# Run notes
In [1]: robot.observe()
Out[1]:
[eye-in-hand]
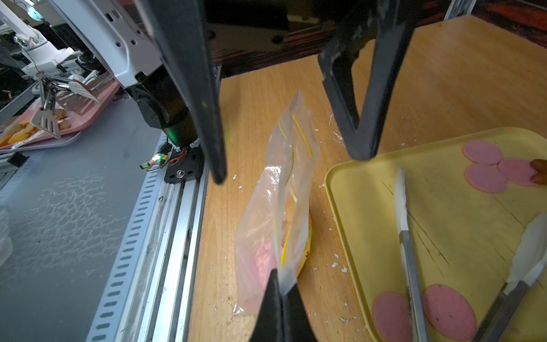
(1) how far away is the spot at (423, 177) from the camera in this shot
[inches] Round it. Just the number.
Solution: 11
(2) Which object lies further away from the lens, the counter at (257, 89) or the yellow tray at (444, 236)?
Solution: counter
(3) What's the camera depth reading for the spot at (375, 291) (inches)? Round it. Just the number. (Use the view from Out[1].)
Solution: 8
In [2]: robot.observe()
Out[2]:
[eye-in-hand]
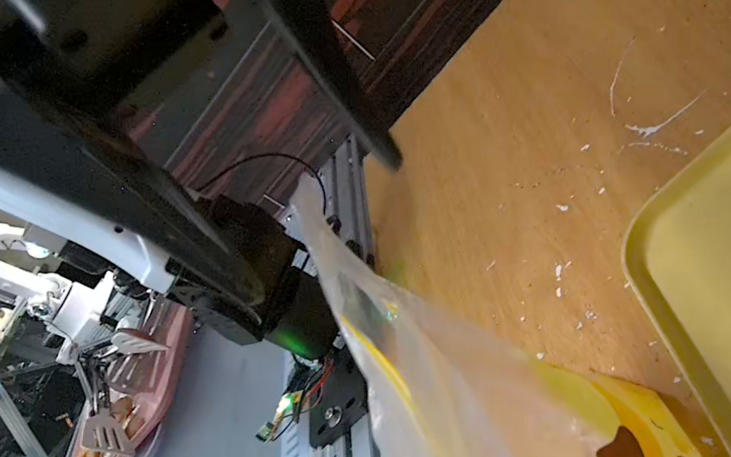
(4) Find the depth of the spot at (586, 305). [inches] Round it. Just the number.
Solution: 12
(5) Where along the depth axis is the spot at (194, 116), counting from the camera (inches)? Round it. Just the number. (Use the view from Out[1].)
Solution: 3
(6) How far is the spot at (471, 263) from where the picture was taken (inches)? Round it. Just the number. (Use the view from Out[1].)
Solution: 8
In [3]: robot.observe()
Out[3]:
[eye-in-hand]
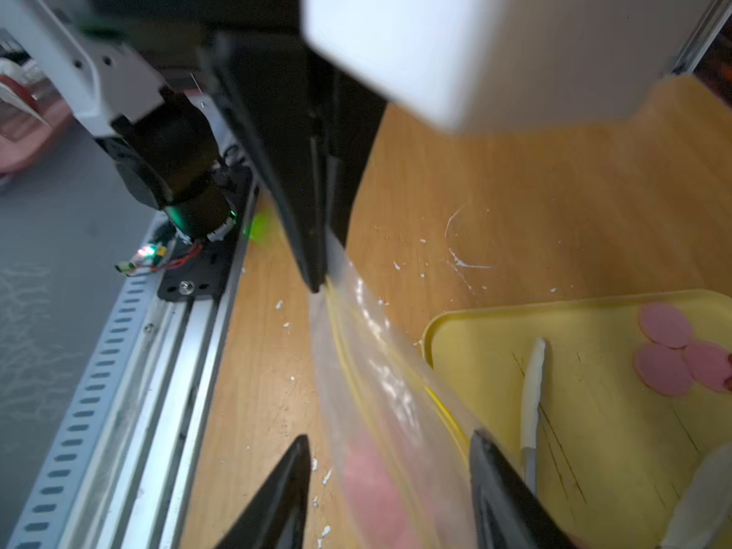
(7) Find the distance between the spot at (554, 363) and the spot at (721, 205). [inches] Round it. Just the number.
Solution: 12
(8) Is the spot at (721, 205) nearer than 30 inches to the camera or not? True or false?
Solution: True.
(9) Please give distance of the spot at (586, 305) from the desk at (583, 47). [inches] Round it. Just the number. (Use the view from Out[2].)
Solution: 9
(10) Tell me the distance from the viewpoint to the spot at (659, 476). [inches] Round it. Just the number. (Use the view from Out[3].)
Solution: 9
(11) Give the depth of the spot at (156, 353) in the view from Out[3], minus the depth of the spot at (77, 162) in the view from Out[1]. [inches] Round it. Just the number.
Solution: -5
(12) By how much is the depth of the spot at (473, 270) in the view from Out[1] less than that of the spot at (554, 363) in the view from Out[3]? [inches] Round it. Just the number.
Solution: 3
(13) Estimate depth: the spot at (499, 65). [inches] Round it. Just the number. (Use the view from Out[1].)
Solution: 15
